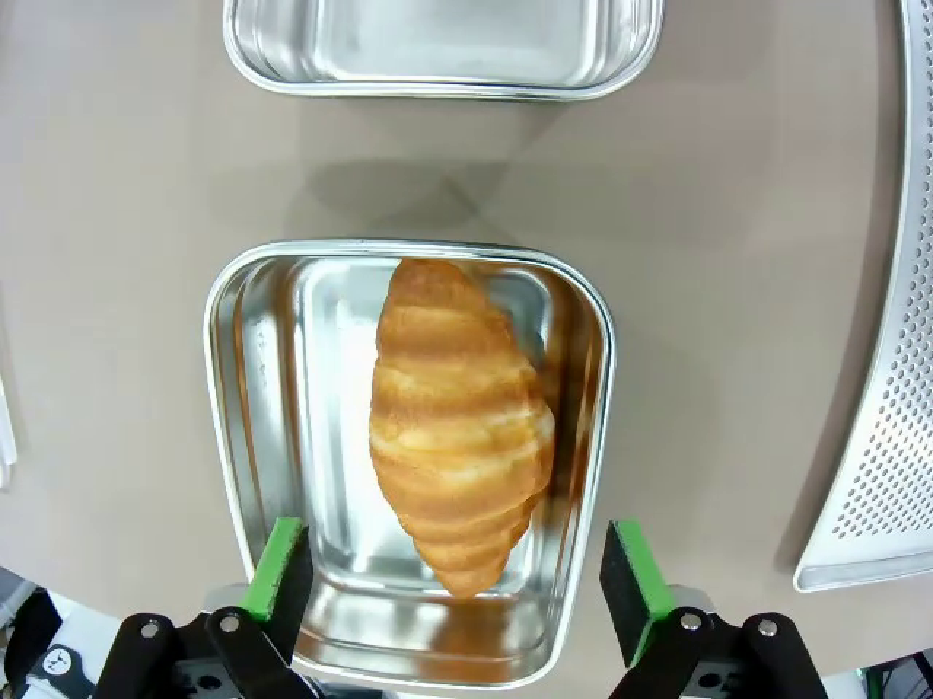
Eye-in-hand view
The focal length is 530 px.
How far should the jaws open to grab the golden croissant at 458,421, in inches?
2.6 in or so.
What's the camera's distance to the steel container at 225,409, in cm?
Maybe 16.6 cm.
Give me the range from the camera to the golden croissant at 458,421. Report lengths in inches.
Somewhere near 6.9 in.
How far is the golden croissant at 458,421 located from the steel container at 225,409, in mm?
Estimated: 80 mm.
